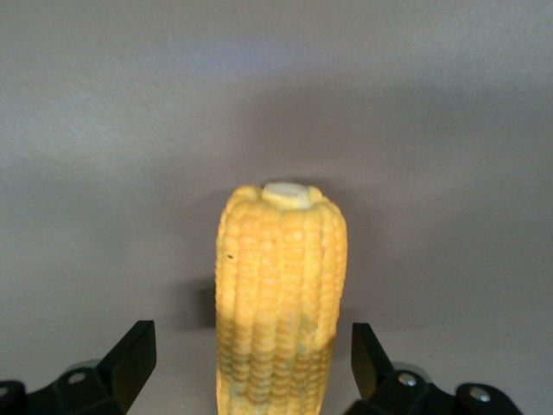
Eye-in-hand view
> Please report the left/right offset of the cob at (281, 277) from the gripper.
0.011 meters right
> how far up or down should you move the gripper, in its own frame, to line up on the cob at (281, 277)?
A) 0.041 meters up
B) 0.041 meters down
A)
